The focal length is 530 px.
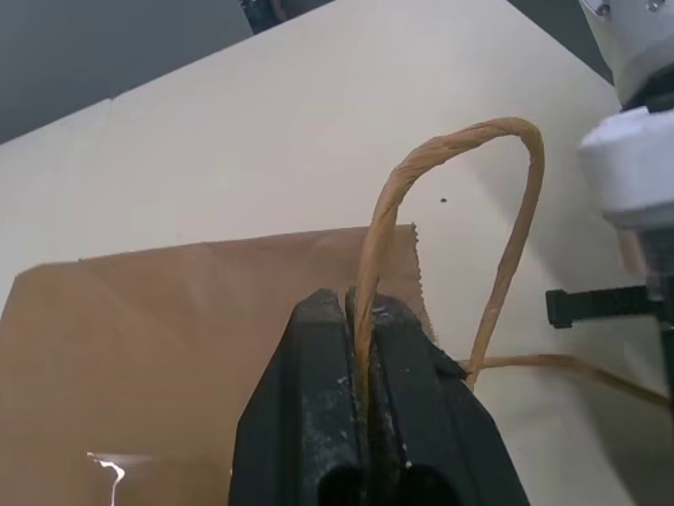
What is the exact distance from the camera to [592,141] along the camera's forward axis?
0.129 meters

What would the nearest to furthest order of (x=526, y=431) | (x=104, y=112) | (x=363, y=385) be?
(x=363, y=385), (x=526, y=431), (x=104, y=112)

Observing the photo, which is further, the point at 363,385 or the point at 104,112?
the point at 104,112

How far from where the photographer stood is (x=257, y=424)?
63mm

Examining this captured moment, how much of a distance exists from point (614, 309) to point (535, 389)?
1.49 inches

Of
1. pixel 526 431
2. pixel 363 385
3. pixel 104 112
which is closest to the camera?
pixel 363 385

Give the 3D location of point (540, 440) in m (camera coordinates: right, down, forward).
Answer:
(0.066, 0.062, 0.177)

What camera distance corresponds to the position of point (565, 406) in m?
0.182

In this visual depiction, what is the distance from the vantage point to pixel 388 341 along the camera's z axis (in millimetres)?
72

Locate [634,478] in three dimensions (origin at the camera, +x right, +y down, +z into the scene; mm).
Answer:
(88, 67, 161)

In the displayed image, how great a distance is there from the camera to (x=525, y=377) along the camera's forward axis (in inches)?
7.60

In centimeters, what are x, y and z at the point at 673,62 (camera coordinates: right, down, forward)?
(8.9, -5.1, 14.6)

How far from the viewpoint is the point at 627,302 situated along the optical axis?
17.6 centimetres

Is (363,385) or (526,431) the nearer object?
(363,385)

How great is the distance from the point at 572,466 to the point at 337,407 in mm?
138

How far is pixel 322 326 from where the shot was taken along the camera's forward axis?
75mm

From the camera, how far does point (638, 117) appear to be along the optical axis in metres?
0.126

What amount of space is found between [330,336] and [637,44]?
0.454 ft

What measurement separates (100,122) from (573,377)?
20.35 inches

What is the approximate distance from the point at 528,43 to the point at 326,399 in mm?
366

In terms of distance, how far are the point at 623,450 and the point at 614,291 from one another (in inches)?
1.96

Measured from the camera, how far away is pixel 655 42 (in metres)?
0.150
